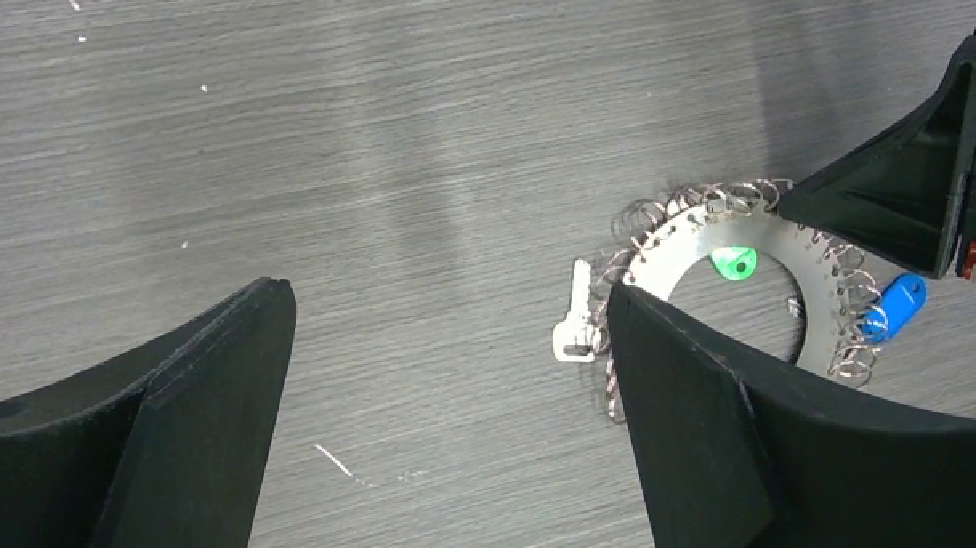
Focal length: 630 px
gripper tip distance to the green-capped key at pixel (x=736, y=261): 23.6 cm
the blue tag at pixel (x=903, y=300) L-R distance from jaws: right by 25.0 cm
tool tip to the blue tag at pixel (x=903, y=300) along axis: 10.3 cm
